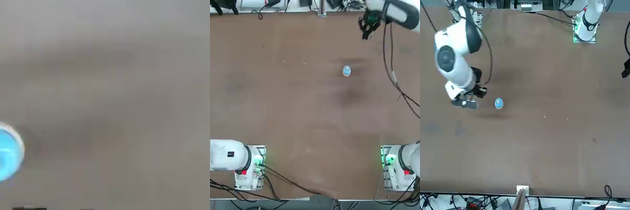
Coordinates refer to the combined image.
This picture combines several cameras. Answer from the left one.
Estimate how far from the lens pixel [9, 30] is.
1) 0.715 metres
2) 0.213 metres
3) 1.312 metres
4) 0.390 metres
4)
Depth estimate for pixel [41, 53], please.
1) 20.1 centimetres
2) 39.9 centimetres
2)
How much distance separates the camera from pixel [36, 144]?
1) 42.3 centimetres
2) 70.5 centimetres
1)
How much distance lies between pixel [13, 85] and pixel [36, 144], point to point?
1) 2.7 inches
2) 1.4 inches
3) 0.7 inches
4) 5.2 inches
1)
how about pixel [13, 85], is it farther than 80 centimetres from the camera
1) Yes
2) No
2)
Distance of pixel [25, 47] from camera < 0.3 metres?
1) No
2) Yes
1)
